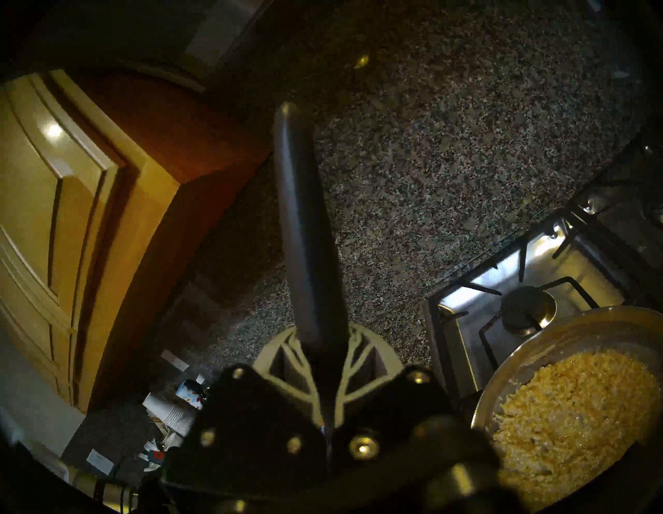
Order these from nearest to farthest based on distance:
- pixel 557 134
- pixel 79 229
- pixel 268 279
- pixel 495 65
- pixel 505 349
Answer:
pixel 79 229 < pixel 505 349 < pixel 495 65 < pixel 557 134 < pixel 268 279

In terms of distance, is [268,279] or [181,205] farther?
[268,279]

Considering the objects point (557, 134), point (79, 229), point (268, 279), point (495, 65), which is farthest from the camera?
point (268, 279)

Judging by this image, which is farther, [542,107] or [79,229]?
[542,107]

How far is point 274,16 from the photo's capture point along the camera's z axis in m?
0.349

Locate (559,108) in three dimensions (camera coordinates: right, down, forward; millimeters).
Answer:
(422, -266, 358)

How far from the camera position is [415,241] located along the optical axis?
53.0cm

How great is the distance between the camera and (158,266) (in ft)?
1.304

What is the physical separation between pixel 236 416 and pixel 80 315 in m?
0.515

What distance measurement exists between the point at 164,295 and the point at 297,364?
75.4 cm

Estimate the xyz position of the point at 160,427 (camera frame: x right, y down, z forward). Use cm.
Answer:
(-76.9, 80.0, 99.6)

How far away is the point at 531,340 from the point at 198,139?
436mm

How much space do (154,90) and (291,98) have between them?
8.83 inches

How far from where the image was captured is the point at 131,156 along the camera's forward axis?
9.07 inches

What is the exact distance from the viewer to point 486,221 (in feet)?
1.592

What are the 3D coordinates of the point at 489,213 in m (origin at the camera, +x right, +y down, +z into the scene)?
(0.324, -0.083, 0.476)

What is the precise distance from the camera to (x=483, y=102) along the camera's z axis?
386 mm

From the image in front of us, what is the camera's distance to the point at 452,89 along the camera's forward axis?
38.6 cm

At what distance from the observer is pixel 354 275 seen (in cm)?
59.2

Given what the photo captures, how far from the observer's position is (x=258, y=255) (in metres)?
0.607

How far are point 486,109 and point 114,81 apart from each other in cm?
56.3

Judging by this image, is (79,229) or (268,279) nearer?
(79,229)

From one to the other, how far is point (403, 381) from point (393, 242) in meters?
0.485
